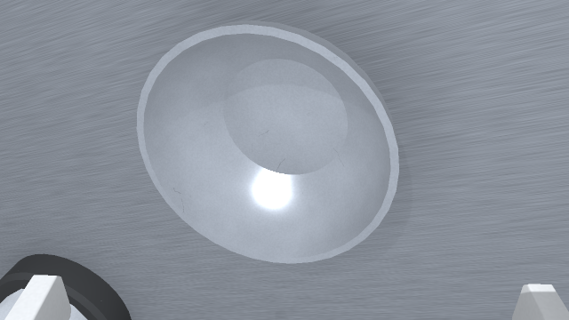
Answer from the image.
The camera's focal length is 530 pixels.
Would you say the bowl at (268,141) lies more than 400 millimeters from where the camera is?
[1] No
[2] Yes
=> 1
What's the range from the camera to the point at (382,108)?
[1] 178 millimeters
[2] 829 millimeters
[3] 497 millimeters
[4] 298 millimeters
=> 1
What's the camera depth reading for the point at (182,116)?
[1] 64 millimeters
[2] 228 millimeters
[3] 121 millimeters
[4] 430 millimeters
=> 2
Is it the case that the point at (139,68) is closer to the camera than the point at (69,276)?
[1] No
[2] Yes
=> 2
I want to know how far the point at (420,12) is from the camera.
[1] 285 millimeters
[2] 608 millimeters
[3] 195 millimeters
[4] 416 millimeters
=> 3
